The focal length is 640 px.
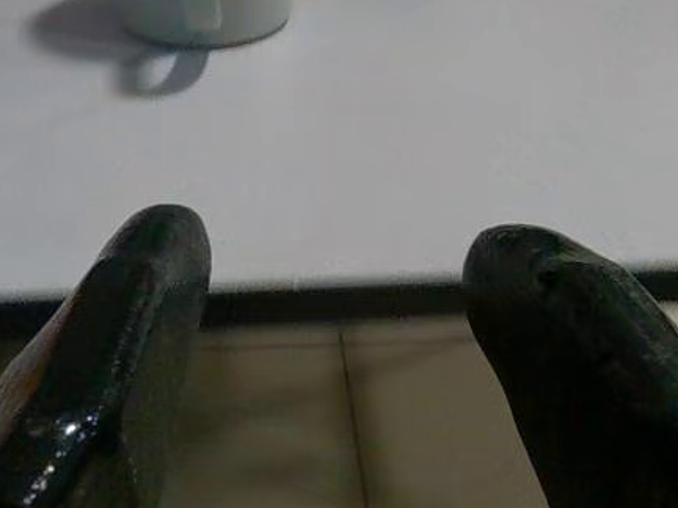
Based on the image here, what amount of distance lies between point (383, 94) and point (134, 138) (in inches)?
3.56

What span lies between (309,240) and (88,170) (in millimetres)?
75

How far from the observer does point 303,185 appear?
0.625ft

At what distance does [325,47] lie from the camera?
0.26 meters

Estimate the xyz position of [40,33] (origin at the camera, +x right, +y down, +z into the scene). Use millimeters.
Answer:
(-128, -94, 255)

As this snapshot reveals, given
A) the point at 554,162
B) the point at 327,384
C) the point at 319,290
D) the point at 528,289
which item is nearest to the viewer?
the point at 528,289

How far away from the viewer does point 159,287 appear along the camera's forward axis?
2.82 inches

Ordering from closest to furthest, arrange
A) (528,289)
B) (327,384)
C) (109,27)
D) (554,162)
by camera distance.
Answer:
(528,289) < (554,162) < (109,27) < (327,384)

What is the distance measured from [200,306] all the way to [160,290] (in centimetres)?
2.5

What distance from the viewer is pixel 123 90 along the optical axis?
0.22 metres

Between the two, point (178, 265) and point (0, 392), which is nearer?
point (0, 392)

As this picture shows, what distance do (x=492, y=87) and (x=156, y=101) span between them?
0.407 feet

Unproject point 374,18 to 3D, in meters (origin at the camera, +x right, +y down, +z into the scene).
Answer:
(0.016, -0.106, 0.279)

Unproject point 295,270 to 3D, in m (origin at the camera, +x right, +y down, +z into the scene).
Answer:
(-0.011, 0.004, 0.165)

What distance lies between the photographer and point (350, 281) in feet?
0.54

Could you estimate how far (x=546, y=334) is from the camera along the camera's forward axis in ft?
0.25

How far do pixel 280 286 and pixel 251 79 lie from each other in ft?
0.34

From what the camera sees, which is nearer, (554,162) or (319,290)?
(319,290)

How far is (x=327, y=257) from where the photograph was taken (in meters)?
0.17

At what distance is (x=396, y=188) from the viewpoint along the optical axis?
19.1 centimetres

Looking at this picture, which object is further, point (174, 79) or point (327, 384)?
point (327, 384)

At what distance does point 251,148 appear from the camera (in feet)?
0.67
